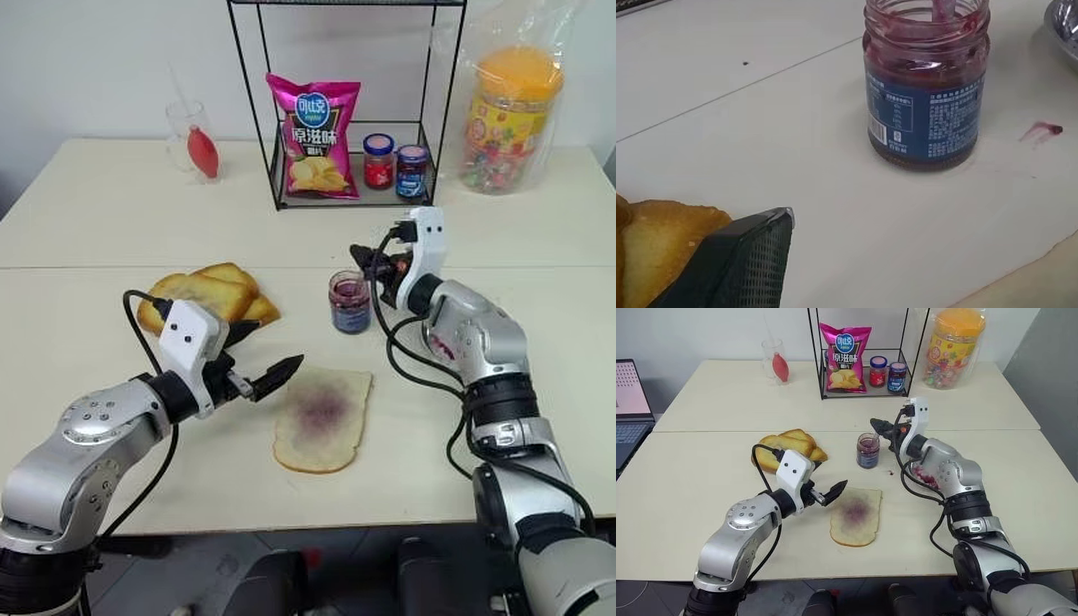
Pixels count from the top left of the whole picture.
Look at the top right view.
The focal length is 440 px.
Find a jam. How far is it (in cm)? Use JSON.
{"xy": [925, 55], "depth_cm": 17.5}
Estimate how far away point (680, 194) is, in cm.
21.2
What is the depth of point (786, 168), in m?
0.22
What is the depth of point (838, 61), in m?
0.29
